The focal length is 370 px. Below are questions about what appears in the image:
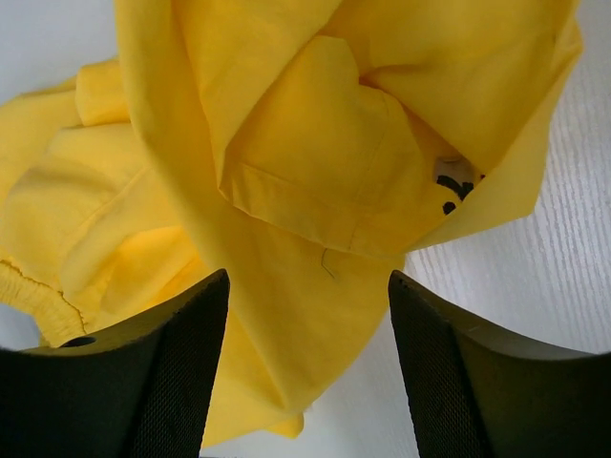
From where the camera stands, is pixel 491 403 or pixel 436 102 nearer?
pixel 491 403

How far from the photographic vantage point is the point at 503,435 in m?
0.06

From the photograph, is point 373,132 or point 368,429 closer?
point 373,132

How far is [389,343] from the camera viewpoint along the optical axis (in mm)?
256

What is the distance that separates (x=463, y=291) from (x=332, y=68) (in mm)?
151

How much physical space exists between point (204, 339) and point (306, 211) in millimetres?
107

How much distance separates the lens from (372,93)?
7.37 inches

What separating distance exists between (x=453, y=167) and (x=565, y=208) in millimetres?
65

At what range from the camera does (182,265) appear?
0.25m

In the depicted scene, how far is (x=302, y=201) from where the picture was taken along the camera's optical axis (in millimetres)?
206

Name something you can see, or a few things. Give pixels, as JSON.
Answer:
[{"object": "small dark label", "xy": [457, 187]}]

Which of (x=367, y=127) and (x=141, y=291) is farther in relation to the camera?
(x=141, y=291)

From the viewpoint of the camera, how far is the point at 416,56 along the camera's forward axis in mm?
179

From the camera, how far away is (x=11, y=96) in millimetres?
338

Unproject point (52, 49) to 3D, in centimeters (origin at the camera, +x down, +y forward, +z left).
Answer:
(-14.0, 30.5, 21.3)

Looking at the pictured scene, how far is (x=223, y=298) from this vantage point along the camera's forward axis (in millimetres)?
136

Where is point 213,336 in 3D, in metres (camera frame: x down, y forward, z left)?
(0.038, 0.121, 0.032)

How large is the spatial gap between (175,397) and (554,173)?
20.3 cm
